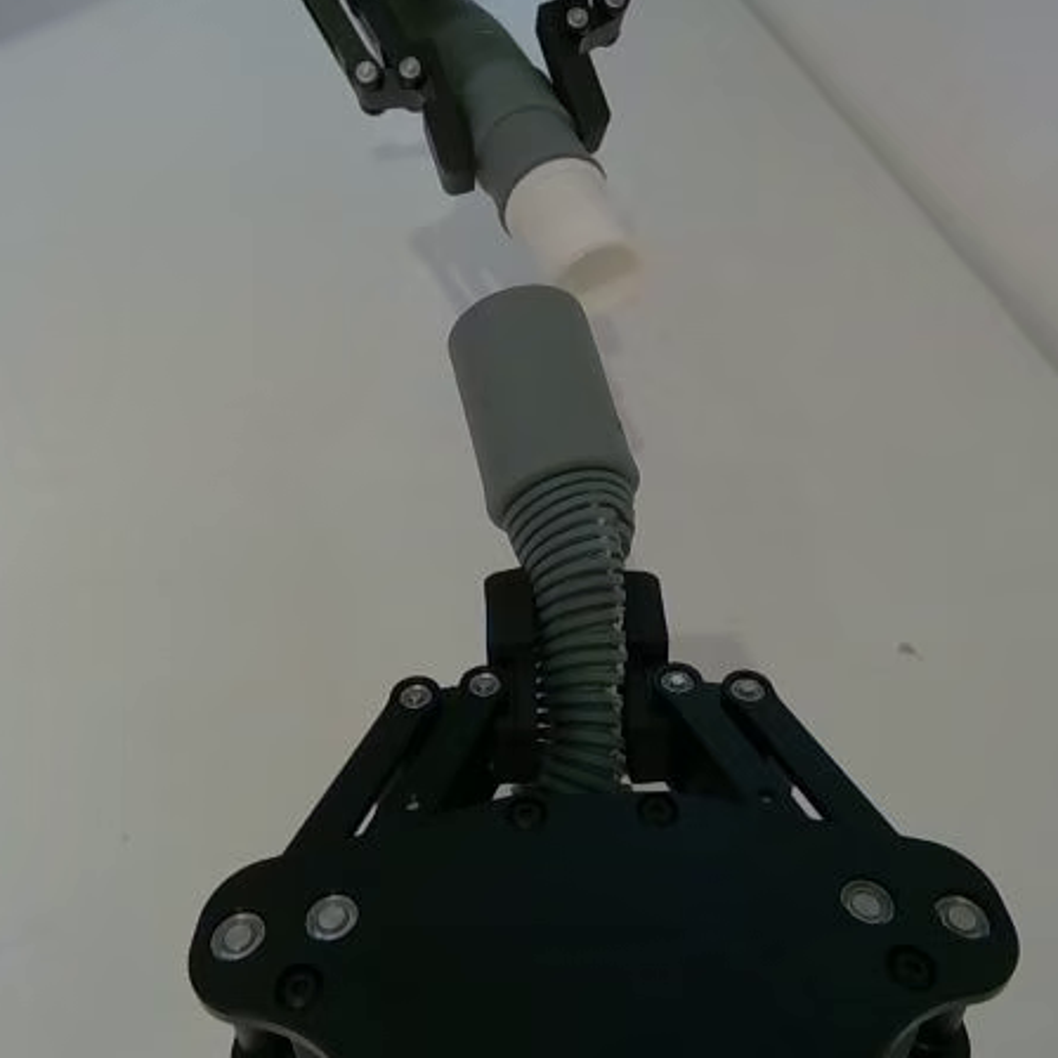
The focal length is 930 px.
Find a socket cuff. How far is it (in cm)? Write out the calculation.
Location: (527, 405)
Opposite edges: (468, 421), (606, 380)
Size in the image = √((606 − 468)² + (421 − 380)²) = 144 px
Actual size ≈ 2.7 cm
Distance from the camera = focal length × actual size ÷ size in the image = 930 × 2.7 ÷ 144 = 17.4 cm
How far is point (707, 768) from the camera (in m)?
0.14
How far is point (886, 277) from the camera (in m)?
0.48
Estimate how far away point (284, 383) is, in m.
0.35
